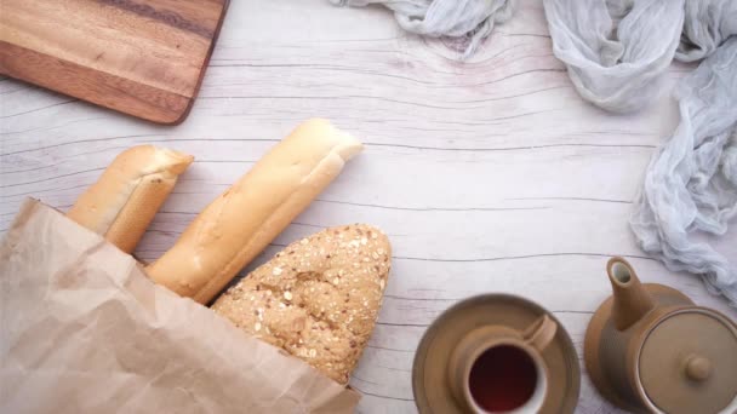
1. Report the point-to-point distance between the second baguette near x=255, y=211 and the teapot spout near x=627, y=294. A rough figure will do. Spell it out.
Thirty-three centimetres
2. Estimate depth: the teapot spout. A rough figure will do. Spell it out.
Seventy-three centimetres
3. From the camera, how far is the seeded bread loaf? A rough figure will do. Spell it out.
Eighty-two centimetres
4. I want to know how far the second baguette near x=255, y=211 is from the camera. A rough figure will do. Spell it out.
Eighty-four centimetres
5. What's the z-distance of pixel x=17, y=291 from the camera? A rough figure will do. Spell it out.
Seventy-nine centimetres
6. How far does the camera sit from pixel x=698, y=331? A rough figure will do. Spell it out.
Seventy-four centimetres
